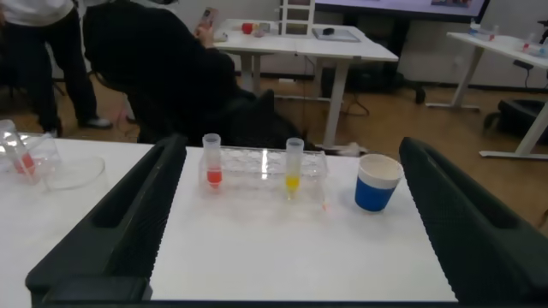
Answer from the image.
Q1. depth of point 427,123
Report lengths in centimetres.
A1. Roughly 248 centimeters

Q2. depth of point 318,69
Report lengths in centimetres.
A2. Roughly 267 centimeters

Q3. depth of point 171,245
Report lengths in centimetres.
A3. Roughly 44 centimeters

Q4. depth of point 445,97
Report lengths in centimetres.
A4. Roughly 306 centimeters

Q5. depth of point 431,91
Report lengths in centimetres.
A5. Roughly 320 centimeters

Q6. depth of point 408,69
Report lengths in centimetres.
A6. Roughly 330 centimeters

